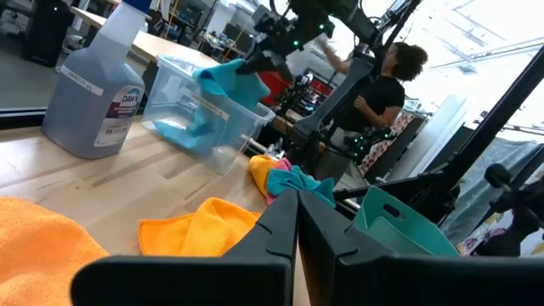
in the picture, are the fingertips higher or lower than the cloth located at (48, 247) higher
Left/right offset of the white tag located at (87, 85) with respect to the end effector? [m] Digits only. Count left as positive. +0.253
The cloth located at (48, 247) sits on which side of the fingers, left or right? left
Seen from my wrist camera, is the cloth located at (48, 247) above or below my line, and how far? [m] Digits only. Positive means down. +0.103
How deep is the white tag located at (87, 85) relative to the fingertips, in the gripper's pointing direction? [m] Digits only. 0.266
